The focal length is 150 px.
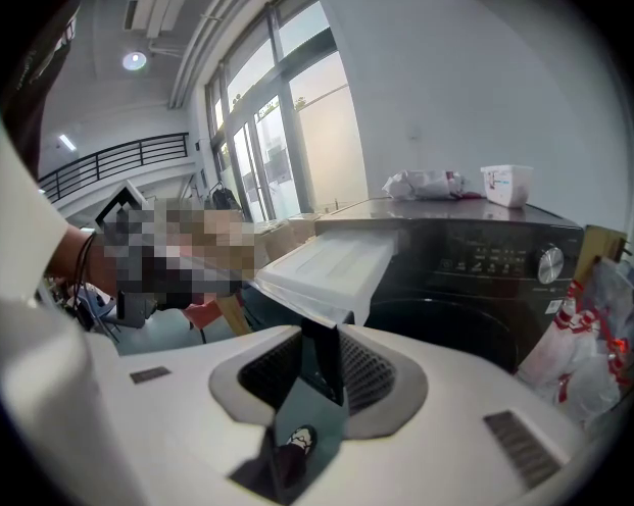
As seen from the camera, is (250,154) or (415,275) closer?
(415,275)

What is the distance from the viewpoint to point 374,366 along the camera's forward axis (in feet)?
0.214

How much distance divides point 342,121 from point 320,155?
0.424 meters

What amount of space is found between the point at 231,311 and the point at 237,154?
282.2cm

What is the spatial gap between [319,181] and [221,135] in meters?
2.732

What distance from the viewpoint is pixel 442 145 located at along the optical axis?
659 mm

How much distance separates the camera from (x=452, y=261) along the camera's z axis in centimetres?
20.7

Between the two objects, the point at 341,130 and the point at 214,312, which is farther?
the point at 341,130

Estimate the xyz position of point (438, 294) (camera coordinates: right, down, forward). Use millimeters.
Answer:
(221, 77, 232)

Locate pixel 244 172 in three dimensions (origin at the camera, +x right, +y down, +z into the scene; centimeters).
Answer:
(-129.8, -142.1, 240.6)

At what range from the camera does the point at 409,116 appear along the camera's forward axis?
0.693 meters

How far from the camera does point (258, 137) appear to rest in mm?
1915

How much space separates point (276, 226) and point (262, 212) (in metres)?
1.953

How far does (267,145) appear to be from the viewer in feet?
6.132

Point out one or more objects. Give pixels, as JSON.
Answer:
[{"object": "dark grey washing machine", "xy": [478, 264]}]

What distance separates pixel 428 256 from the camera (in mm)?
232

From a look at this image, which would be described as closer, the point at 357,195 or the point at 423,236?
the point at 423,236

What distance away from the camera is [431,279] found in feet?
0.785
